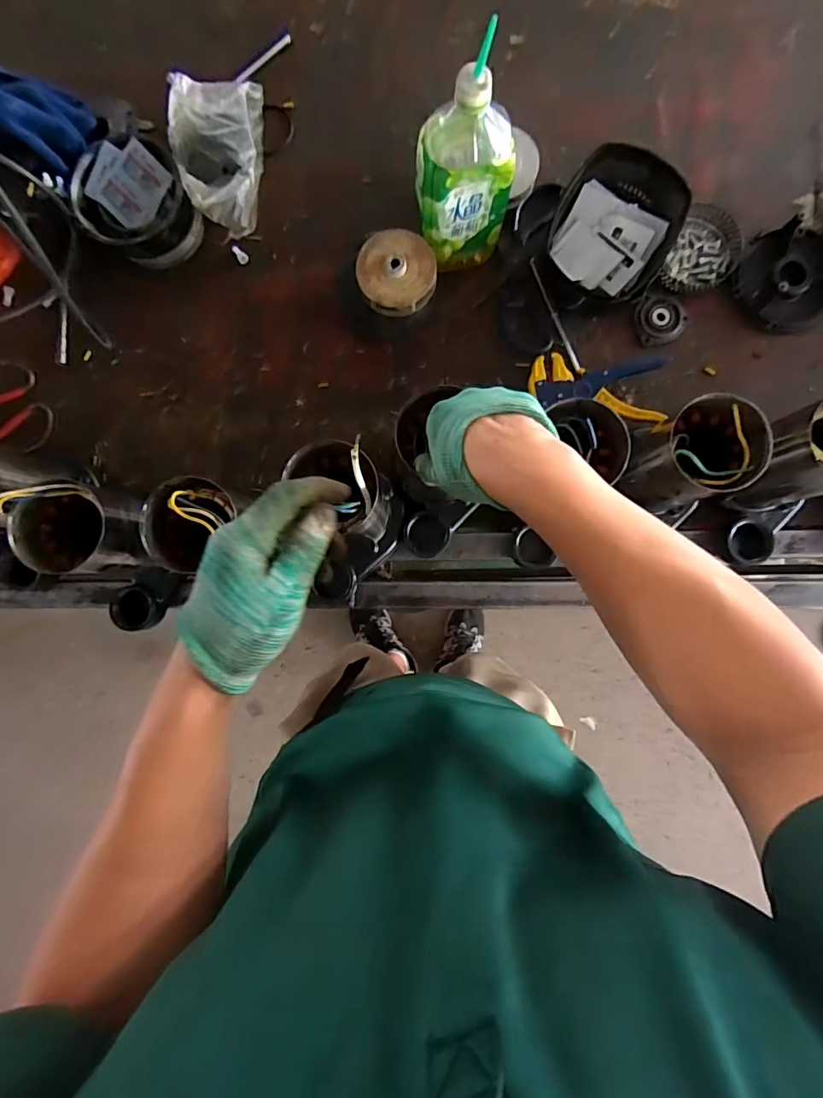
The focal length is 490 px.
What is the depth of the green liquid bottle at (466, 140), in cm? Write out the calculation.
Opposite edges: (490, 17), (490, 256)
Real size ≈ 25.5 cm
Size in the image = 256 - 17 = 239 px
Depth = focal length · real size / size in the image = 490 · 25.5 / 239 = 52.3 cm
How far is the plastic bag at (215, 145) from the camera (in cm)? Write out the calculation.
Opposite edges: (229, 80), (229, 239)
Real size ≈ 20.0 cm
Size in the image = 239 - 80 = 159 px
Depth = focal length · real size / size in the image = 490 · 20.0 / 159 = 61.6 cm
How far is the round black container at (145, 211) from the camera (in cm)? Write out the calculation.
Opposite edges: (99, 141), (171, 268)
Real size ≈ 18.2 cm
Size in the image = √((171 - 99)² + (268 - 141)²) = 146 px
Depth = focal length · real size / size in the image = 490 · 18.2 / 146 = 61.1 cm
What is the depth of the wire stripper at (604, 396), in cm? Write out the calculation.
Opposite edges: (527, 377), (669, 418)
Real size ≈ 18.3 cm
Size in the image = √((669 - 527)² + (418 - 377)²) = 148 px
Depth = focal length · real size / size in the image = 490 · 18.3 / 148 = 60.6 cm
